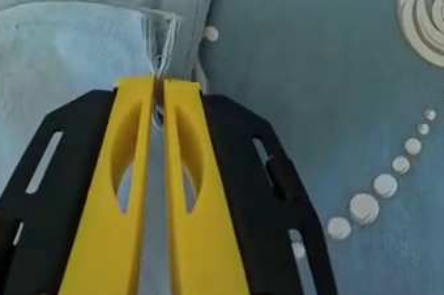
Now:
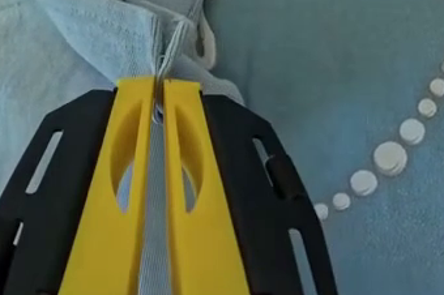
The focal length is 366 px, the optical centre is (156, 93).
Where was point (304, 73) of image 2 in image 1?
[290, 125]
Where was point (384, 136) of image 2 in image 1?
[360, 188]
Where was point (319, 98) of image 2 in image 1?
[302, 149]
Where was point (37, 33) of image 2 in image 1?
[33, 60]
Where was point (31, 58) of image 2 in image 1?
[27, 85]
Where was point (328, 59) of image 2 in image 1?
[313, 113]
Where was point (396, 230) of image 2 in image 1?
[365, 272]
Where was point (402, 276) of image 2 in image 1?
out of view
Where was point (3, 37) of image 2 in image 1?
out of view
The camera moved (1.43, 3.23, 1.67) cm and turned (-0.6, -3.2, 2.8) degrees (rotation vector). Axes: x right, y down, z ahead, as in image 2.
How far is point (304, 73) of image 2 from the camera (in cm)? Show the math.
In image 1: (290, 125)
Lens distortion: too large to triangulate
Depth by eye: about 26.6 cm
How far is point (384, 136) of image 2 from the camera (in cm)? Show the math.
In image 1: (360, 188)
Lens distortion: too large to triangulate
Depth by eye: about 22.8 cm
